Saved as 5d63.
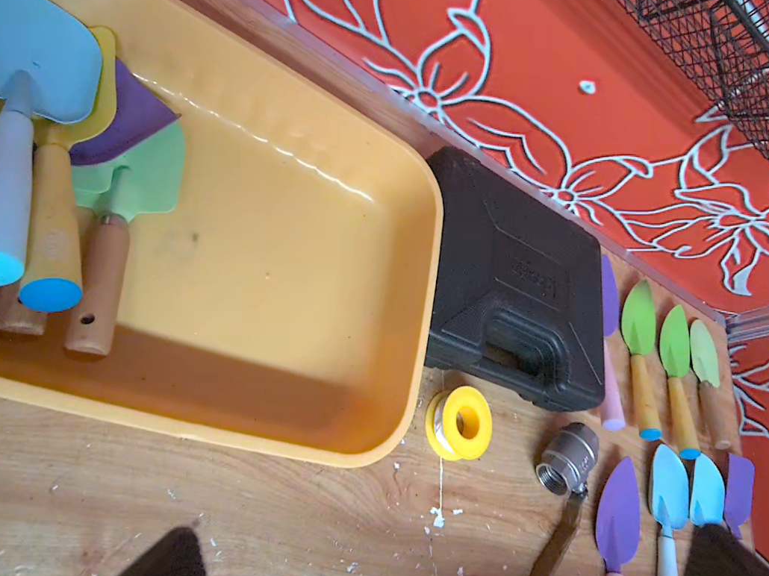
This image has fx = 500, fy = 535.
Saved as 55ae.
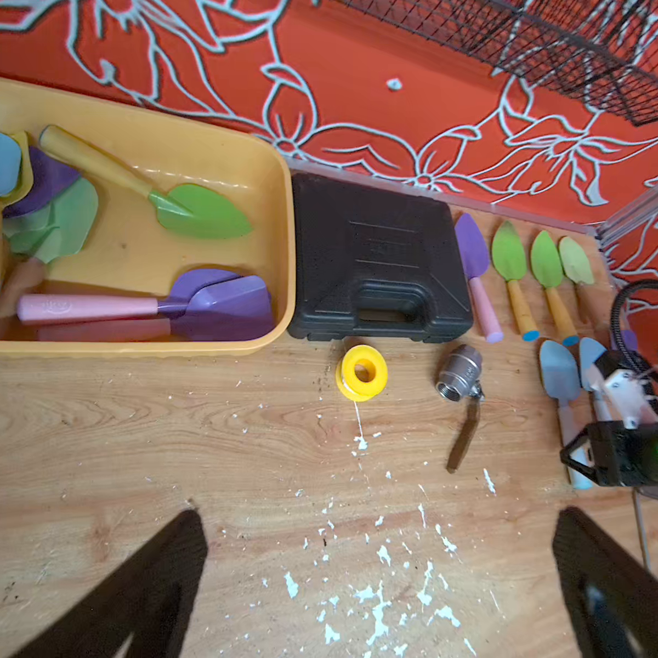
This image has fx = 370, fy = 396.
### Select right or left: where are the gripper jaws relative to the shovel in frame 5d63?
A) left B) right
B

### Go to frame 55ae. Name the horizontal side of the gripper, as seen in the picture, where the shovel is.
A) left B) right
A

